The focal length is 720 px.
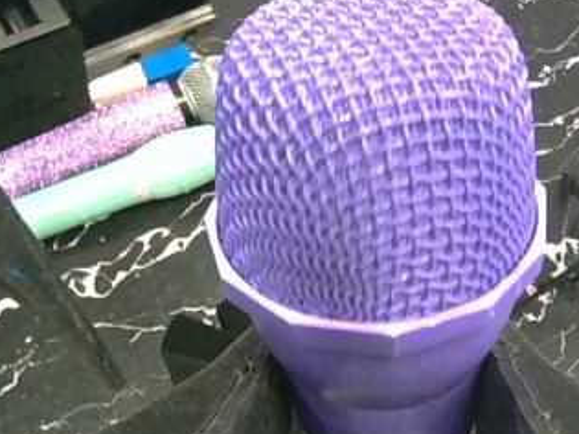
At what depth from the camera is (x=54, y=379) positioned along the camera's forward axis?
513 mm

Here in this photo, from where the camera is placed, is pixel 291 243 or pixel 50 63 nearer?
pixel 291 243

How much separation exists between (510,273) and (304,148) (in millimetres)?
33

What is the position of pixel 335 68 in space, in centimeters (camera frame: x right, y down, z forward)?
(0.5, -1.7, 8.3)

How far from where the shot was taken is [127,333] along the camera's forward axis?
1.721ft

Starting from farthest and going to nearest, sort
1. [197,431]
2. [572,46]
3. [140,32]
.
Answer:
1. [572,46]
2. [140,32]
3. [197,431]

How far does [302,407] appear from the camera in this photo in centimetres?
11.9

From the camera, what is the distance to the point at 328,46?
0.085 metres

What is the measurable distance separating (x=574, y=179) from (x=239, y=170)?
0.527m

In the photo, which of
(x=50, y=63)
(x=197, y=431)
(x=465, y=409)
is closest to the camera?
(x=197, y=431)

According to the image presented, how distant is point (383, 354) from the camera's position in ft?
0.307

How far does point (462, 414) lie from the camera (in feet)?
0.380

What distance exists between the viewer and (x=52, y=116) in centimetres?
22.2

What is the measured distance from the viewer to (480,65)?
0.274ft

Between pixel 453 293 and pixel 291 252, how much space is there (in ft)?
0.069

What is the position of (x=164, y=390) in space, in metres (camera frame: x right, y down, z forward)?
(-0.084, 0.119, 0.507)

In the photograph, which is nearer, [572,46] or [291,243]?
[291,243]

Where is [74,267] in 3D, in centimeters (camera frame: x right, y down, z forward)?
(-15.4, 3.7, 54.8)

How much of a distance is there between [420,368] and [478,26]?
0.046 metres

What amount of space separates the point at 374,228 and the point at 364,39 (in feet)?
0.073

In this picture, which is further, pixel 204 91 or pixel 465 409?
pixel 204 91

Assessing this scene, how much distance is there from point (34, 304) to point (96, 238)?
1.229 feet

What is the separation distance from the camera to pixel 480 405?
0.116m
